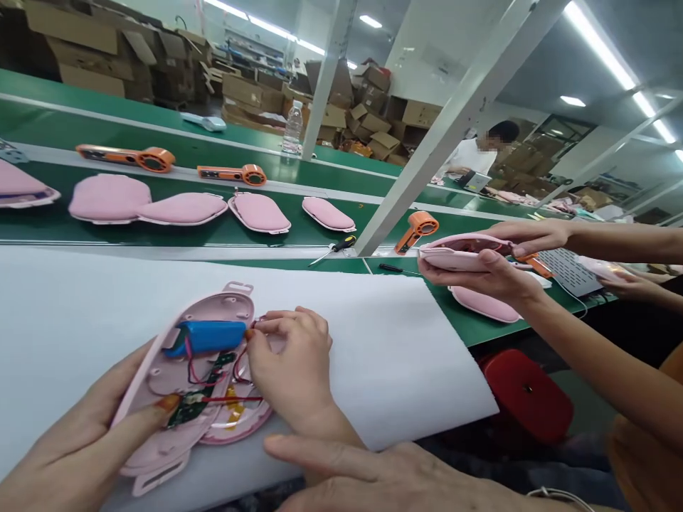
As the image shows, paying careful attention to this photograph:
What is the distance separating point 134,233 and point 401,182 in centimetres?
53.6

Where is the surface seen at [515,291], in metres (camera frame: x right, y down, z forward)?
(0.190, 0.051, 0.222)

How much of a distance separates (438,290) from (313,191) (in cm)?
54.9

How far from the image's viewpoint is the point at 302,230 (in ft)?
1.956

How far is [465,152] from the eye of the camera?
63.92 inches

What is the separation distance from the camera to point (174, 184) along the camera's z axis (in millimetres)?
626

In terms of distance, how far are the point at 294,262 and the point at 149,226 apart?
1.040 feet

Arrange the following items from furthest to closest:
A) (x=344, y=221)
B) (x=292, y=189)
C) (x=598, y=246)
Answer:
(x=292, y=189) → (x=344, y=221) → (x=598, y=246)

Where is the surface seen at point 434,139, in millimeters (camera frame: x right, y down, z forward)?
(136, -224, 312)

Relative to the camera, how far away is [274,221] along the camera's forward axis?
0.520m

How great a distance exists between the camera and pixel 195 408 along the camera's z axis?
0.226 meters

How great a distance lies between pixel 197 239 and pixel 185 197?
11.1 centimetres

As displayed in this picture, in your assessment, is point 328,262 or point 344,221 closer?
point 328,262

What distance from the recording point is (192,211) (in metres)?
0.466

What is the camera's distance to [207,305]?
0.773ft

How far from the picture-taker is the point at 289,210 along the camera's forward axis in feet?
2.101

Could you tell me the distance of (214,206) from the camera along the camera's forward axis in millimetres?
513

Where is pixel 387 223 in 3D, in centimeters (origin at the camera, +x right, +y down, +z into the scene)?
(9.5, -8.7, 44.5)

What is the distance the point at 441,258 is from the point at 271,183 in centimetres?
65.5

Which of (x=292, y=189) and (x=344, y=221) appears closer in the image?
(x=344, y=221)

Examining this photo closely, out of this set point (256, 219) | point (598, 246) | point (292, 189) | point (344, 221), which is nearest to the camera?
point (598, 246)

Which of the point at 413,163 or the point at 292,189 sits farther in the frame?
the point at 292,189

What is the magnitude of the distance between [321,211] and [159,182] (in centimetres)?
39.6
